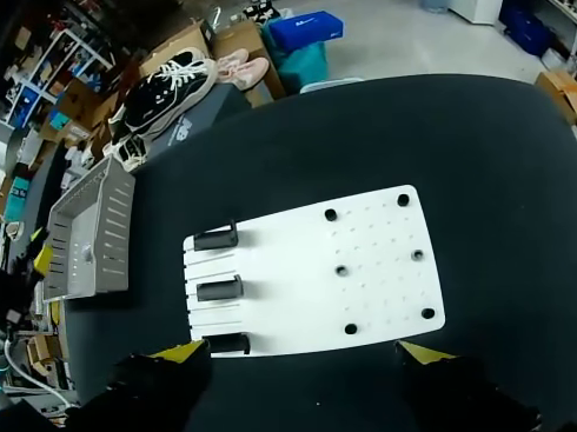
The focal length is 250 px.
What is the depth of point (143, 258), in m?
0.342
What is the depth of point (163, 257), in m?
0.329
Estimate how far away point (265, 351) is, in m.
0.261
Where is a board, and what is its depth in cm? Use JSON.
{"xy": [382, 298], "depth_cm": 24.0}
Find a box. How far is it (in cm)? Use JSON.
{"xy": [99, 233], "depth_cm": 29.0}
